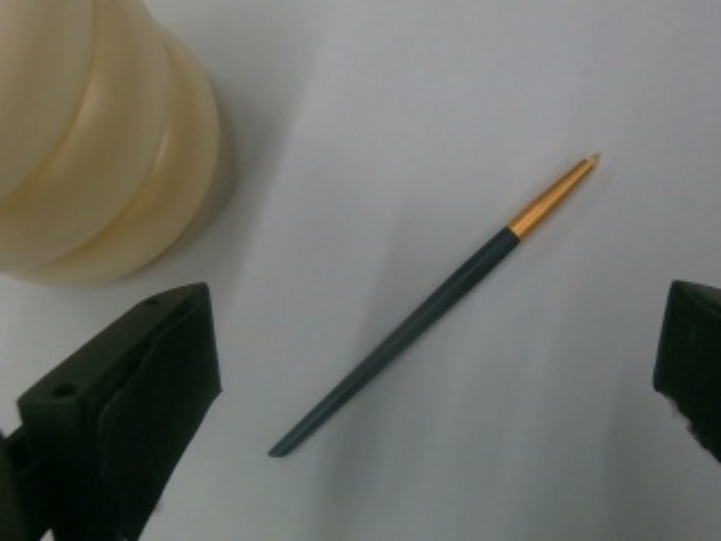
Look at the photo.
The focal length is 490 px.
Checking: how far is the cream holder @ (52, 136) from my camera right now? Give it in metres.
0.114 meters.
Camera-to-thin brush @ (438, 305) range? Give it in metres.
0.164 meters.
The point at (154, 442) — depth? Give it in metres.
0.074 meters.
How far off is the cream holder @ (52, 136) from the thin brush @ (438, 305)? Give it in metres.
0.116 meters.
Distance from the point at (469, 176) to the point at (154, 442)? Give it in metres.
0.133 meters.
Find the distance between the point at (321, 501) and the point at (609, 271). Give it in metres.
0.124 meters.
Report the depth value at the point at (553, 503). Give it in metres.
0.153 meters.
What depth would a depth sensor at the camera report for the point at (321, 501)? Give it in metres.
0.165 meters.
